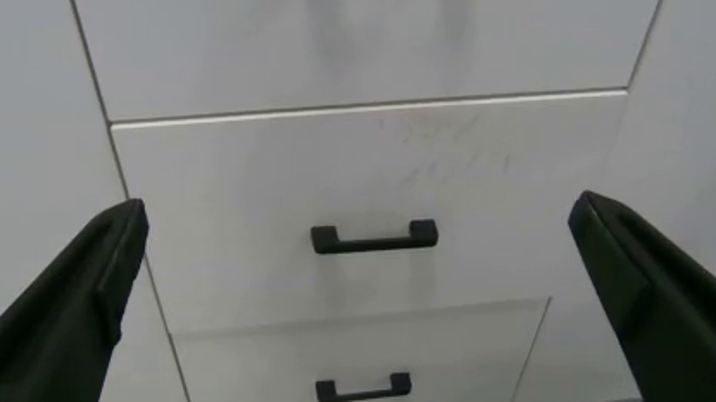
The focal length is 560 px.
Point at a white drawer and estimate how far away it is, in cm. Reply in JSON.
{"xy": [233, 26], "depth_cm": 34.6}
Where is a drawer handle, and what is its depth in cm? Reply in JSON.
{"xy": [399, 389], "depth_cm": 61.4}
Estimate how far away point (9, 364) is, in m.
0.084
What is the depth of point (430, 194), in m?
0.446
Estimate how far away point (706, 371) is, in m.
0.085
